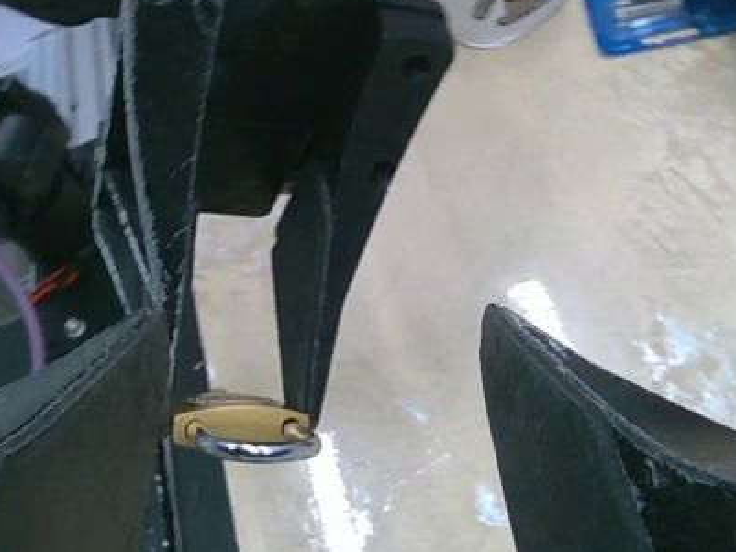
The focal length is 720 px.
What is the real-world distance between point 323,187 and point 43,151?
0.326 m

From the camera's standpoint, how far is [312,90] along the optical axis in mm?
206

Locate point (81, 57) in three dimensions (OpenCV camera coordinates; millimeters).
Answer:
(-282, -215, 684)

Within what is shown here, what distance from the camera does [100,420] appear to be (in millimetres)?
101

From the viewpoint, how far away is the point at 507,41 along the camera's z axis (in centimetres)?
54.7

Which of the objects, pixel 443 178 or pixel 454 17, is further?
pixel 454 17

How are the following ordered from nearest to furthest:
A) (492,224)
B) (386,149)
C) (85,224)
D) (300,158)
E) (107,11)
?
1. (386,149)
2. (300,158)
3. (107,11)
4. (492,224)
5. (85,224)

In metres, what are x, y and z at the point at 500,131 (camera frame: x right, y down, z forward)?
(0.093, -0.103, 0.510)

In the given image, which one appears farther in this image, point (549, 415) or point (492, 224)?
point (492, 224)

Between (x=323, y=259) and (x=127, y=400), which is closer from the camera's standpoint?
(x=127, y=400)

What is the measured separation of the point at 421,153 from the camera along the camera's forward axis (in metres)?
0.519

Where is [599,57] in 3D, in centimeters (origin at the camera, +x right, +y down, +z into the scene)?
(16.6, -15.7, 51.9)

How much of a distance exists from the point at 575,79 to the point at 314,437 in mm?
396

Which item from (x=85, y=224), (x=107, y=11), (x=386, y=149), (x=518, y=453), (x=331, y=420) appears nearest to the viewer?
(x=518, y=453)

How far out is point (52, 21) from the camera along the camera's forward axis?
27.4cm

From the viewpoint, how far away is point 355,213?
204mm

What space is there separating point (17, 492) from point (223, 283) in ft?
1.436

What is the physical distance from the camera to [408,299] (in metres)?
0.464

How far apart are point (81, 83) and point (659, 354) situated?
553 millimetres

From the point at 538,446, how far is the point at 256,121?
0.452 feet

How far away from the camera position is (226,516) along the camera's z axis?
1.392 ft

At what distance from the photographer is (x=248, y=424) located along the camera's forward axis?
0.643 feet

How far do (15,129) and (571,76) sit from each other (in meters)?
0.380
